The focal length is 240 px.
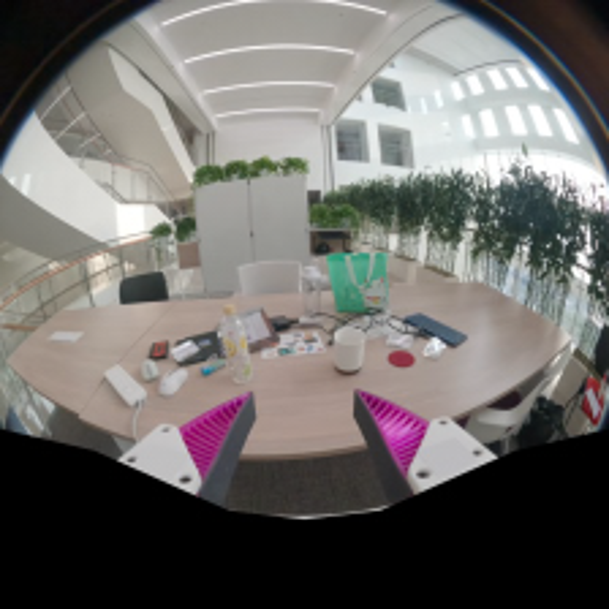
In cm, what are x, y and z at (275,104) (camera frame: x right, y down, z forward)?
(-94.9, -655.2, 568.9)

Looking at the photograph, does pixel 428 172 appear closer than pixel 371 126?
Yes

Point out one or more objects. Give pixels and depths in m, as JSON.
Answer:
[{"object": "large round wooden table", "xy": [300, 403], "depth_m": 0.545}, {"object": "teal bag", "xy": [357, 278], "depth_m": 0.983}, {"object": "white cup-like vessel", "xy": [349, 349], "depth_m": 0.612}]

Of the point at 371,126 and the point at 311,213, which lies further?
the point at 371,126

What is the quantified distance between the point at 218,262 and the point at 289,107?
663.9cm

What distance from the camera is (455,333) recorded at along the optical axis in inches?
30.77

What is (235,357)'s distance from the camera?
22.86 inches

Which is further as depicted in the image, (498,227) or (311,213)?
(311,213)

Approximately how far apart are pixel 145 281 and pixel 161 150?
17.697 ft

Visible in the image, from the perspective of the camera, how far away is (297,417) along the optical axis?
1.651ft

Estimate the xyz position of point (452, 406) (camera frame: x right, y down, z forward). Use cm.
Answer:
(36.8, 25.6, 46.4)

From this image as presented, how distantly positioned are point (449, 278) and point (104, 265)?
6233mm

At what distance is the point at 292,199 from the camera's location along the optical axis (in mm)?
3043

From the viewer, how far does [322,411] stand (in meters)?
0.515

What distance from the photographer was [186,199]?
6.387 metres

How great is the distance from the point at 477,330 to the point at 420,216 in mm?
3093

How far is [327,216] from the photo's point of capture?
10.620 feet

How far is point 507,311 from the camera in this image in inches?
36.69
